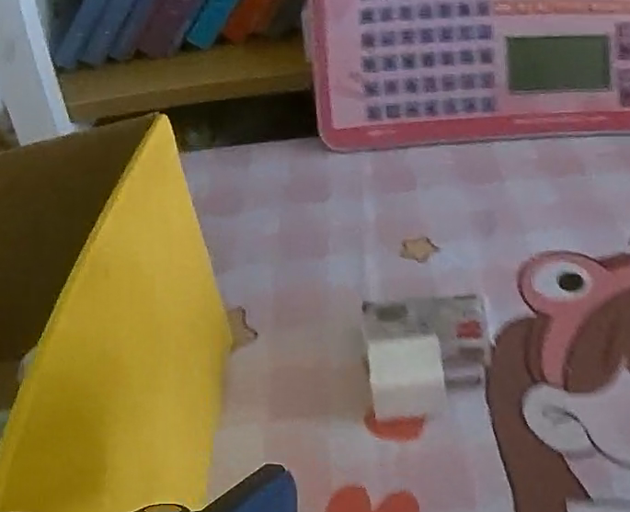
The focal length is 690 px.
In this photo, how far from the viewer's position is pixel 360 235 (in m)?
0.37

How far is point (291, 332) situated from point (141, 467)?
13.4cm

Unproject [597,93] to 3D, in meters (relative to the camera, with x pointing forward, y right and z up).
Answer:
(0.417, 0.181, 0.111)

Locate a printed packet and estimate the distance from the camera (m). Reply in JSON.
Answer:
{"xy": [446, 321], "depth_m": 0.289}

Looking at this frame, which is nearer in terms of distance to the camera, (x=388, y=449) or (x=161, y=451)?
(x=161, y=451)

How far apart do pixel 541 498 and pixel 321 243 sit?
0.624 ft

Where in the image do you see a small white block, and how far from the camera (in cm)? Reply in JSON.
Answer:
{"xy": [405, 376], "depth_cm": 25.9}

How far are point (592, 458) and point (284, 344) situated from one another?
147 mm

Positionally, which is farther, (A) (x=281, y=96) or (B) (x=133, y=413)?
(A) (x=281, y=96)

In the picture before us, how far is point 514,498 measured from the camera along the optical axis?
23.2 centimetres

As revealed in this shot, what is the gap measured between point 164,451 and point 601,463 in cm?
16.1

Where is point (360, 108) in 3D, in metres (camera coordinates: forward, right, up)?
(0.438, 0.027, 0.095)

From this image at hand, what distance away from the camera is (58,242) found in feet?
0.93

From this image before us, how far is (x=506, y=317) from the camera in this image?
0.31m

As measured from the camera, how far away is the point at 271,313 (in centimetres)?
33.6

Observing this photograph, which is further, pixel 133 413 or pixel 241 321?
pixel 241 321

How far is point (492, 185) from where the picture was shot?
1.298 ft

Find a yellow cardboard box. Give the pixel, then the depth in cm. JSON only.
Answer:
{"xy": [110, 335], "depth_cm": 19.5}

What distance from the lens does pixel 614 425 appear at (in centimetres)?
24.8

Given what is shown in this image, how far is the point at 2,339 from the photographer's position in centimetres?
32.5
